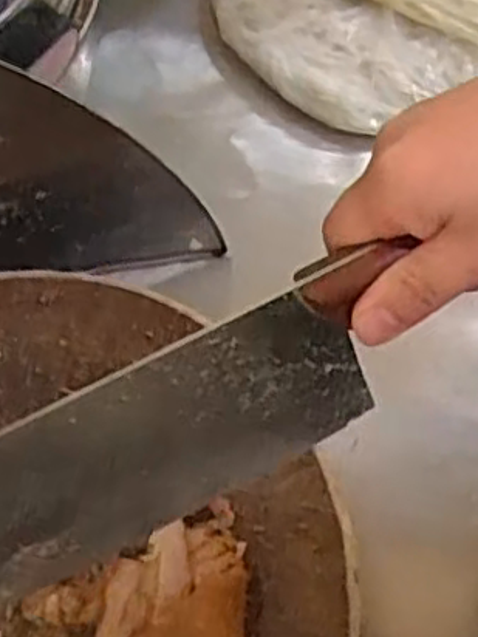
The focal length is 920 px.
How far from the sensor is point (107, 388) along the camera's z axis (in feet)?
1.136

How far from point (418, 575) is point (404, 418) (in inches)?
3.62

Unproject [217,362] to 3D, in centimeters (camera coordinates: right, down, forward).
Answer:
(-0.8, 1.6, 35.8)

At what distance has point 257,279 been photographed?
24.94 inches

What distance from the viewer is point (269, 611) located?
1.582 ft

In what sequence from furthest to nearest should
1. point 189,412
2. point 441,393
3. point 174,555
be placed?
1. point 441,393
2. point 174,555
3. point 189,412

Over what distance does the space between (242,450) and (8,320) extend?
0.206 metres

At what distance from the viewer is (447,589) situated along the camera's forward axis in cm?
55.5

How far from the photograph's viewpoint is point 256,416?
0.389 metres

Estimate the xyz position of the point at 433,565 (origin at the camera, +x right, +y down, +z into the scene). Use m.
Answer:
(0.117, 0.146, 0.560)

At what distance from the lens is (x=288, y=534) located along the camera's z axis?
0.494m

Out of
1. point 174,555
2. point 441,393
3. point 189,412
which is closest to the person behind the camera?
point 189,412

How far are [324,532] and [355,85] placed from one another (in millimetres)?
314

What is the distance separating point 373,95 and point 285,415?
0.321 m

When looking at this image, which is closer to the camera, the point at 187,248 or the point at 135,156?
the point at 135,156

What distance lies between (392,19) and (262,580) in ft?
1.250

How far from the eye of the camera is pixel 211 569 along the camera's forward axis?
0.486 metres

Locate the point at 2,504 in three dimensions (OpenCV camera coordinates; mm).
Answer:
(-90, 71, 369)

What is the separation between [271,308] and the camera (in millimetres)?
348

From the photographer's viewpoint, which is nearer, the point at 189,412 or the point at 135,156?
the point at 189,412

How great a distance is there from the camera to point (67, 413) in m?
0.348

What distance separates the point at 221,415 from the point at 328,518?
13.8 cm
